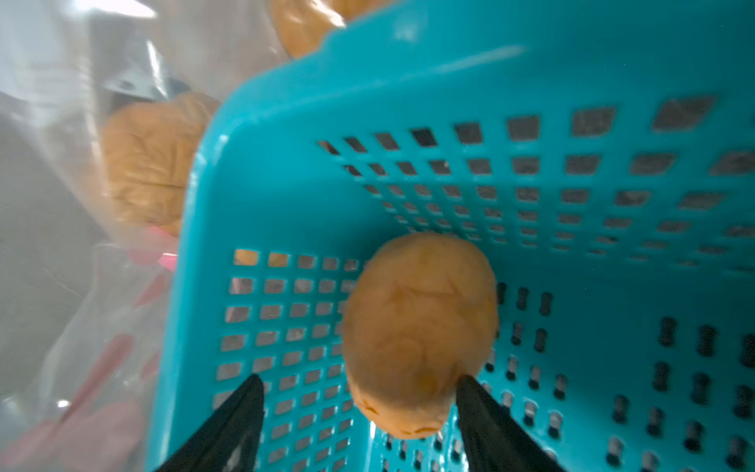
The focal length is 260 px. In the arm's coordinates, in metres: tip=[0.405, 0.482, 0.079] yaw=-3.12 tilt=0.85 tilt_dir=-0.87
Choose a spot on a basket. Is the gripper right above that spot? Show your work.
Basket: at (546, 130)
Going straight down, the gripper lands at: (379, 380)
Error right in the picture ≈ 0.060 m
Error up in the picture ≈ 0.063 m
Picture right, in the arm's axes = (cos(yaw), sin(yaw)) = (cos(-3.12), sin(-3.12)) = (-1.000, -0.022)
Picture up, in the arm's axes = (-sin(yaw), cos(yaw)) = (0.022, -1.000)
Move = error right * picture right + error up * picture up = 0.060 * (-1.000, -0.022) + 0.063 * (0.022, -1.000) = (-0.059, -0.064) m
New position = tip + move = (0.405, 0.482) + (-0.059, -0.064) = (0.346, 0.418) m
Distance to move = sqrt((-0.059)^2 + (-0.064)^2) = 0.087 m
Lined up (within 0.02 m)? 0.087 >= 0.02, so no
